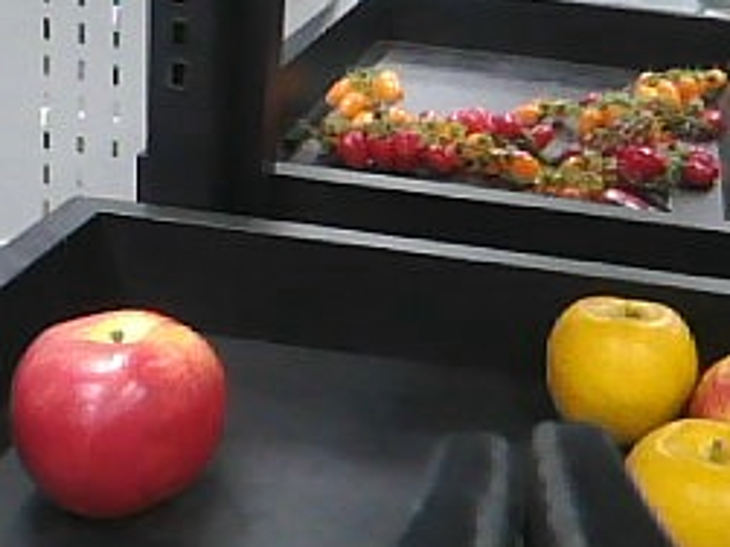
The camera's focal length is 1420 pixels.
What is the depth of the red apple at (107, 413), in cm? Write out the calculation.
True span ≈ 9.1 cm
Edges: (13, 413), (222, 413)
Span in pixels = 222 - 13 = 209 px
Depth = focal length · true span / span in pixels = 1420 · 9.1 / 209 = 61.8 cm
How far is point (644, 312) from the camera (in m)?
0.78
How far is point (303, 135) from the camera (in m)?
1.24
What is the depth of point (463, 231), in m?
0.95
